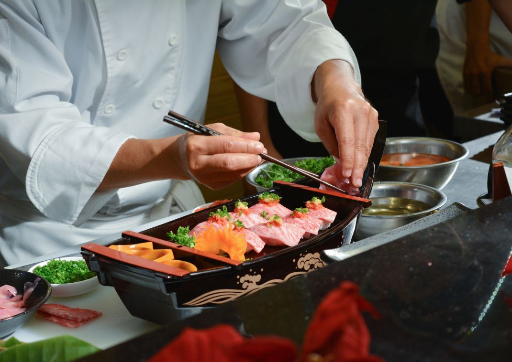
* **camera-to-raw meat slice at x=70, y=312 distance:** 943 millimeters.
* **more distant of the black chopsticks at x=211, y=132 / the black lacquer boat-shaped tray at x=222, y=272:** The black chopsticks.
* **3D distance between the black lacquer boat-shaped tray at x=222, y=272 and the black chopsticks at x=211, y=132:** 266 millimeters.
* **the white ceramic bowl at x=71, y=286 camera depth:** 964 millimeters.
